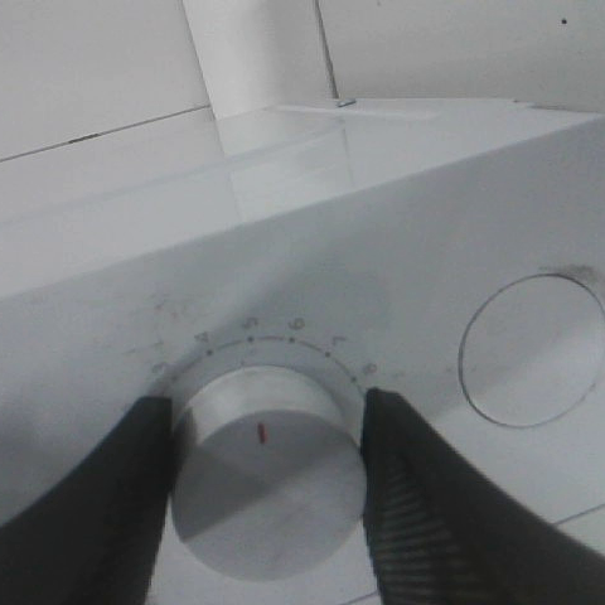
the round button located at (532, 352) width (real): 3.5 cm
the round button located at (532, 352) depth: 13.7 cm
